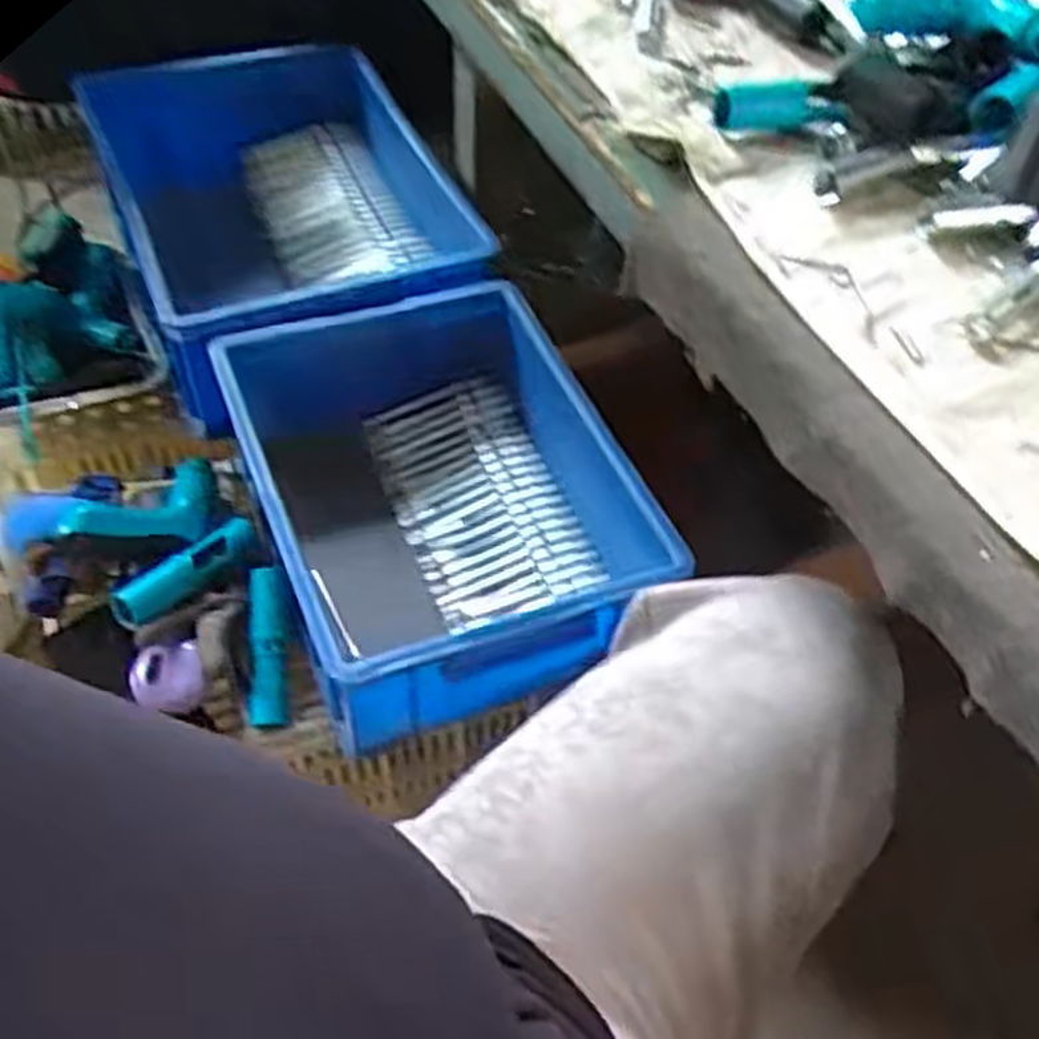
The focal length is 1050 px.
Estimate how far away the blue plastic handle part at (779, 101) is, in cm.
67.5
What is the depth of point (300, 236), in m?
0.864
